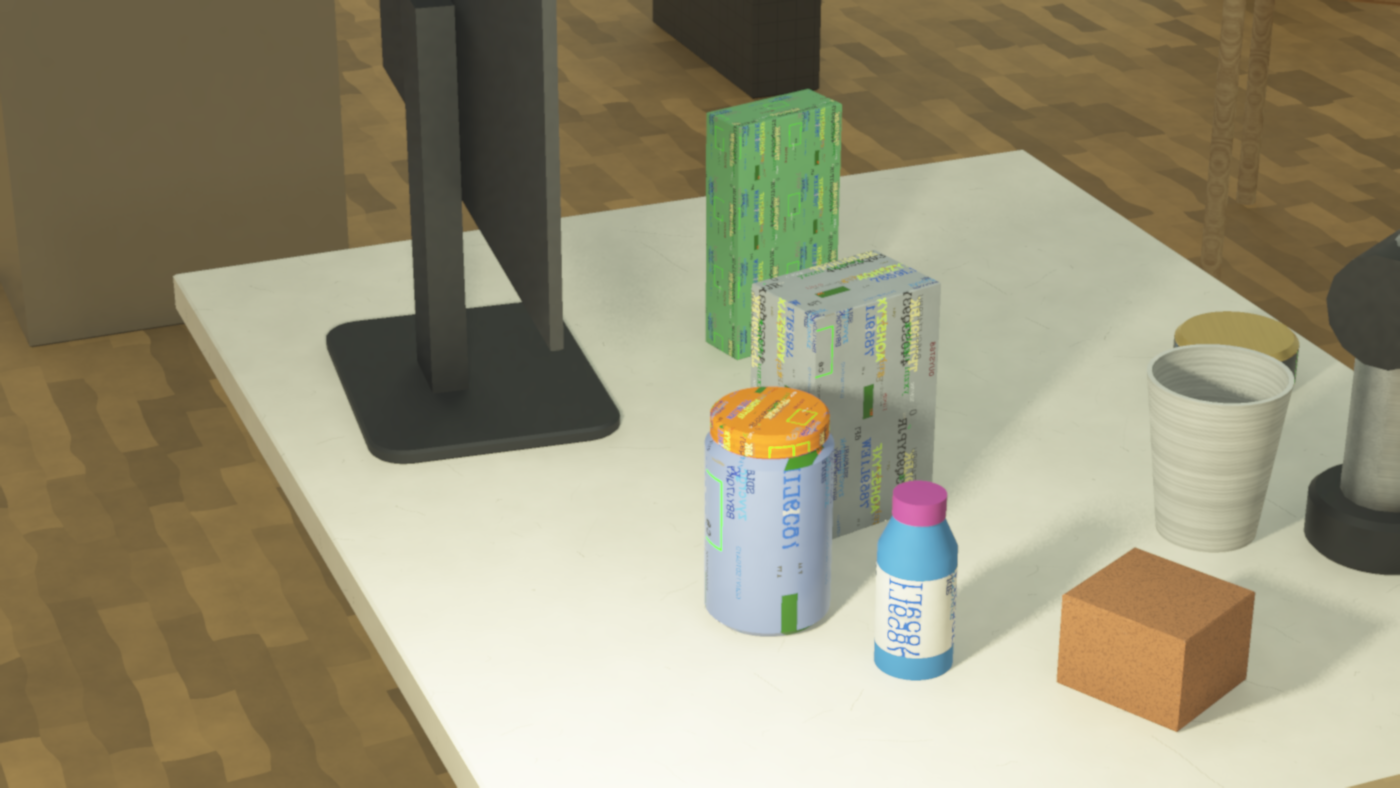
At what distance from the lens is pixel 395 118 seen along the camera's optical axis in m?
4.215

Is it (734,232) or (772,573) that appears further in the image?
(734,232)

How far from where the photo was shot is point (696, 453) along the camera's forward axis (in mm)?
1757

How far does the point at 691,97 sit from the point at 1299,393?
254.8 cm

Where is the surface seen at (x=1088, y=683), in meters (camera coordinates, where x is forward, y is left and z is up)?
(1.484, -0.215, -0.160)

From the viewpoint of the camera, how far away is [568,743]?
4.735ft

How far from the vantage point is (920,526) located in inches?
57.81

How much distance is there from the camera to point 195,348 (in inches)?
134.86

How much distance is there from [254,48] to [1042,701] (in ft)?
6.973

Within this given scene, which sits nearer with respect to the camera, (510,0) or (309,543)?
(510,0)

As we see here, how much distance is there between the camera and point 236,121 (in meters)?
3.407

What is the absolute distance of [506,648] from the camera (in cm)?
153.3

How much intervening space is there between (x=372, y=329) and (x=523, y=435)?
0.207 m

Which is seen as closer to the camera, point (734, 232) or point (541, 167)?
point (541, 167)

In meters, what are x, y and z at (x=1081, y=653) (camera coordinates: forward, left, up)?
(1.480, -0.211, -0.143)

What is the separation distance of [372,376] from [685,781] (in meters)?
0.527

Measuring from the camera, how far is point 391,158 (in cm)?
405.3
